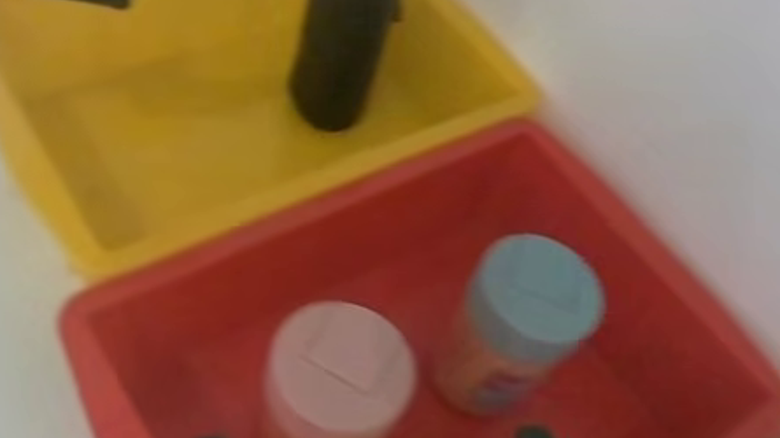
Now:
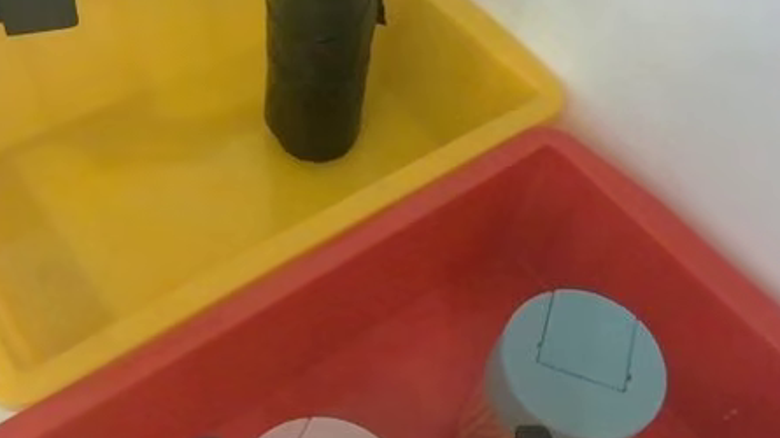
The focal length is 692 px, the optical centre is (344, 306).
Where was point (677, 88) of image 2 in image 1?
[625, 97]
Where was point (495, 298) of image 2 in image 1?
[466, 254]
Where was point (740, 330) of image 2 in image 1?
[655, 284]
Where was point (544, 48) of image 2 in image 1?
[525, 56]
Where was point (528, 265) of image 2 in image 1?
[495, 231]
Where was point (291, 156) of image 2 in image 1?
[305, 121]
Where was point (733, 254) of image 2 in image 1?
[655, 231]
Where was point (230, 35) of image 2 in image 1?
[261, 15]
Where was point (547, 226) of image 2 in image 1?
[515, 198]
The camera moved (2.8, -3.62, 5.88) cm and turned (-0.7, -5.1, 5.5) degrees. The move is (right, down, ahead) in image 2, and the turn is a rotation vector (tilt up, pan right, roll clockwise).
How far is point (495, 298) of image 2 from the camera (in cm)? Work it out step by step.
In image 1: (466, 254)
Lens distortion: small
Without the rotation = (466, 254) rotated by (0.7, 5.1, -5.5) degrees = (525, 230)
Shift in y = 230 - 298 = -68 px
Pixels from centre = 230 - 306 = -76 px
Depth = (focal length · move down - pixels from centre · move ahead) / shift = (692 · (-3.62) - (-76) · 5.88) / (-68) = (-2505.04 - (-446.88)) / (-68) = -2058.16 / (-68) = 30.3 cm
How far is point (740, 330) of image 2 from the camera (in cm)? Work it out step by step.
In image 1: (655, 284)
Lens distortion: small
Without the rotation = (655, 284) rotated by (0.7, 5.1, -5.5) degrees = (728, 240)
Shift in y = 240 - 330 = -90 px
Pixels from centre = 240 - 306 = -66 px
Depth = (focal length · move down - pixels from centre · move ahead) / shift = (692 · (-3.62) - (-66) · 5.88) / (-90) = (-2505.04 - (-388.08)) / (-90) = -2116.96 / (-90) = 23.5 cm
